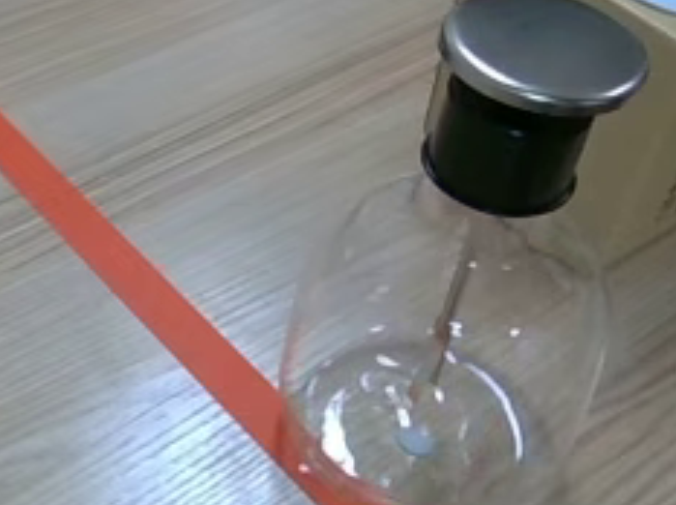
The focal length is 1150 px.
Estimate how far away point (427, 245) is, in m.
0.309
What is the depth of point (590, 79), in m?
0.263
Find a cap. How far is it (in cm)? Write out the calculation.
Position in the image: (538, 62)
Edge pixels: (452, 196), (576, 0)
Size in pixels = √((576 - 452)² + (196 - 0)²) = 232 px
True size ≈ 5.6 cm
Depth = focal length · true size / size in pixels = 1150 · 5.6 / 232 = 27.8 cm
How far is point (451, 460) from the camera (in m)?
0.355
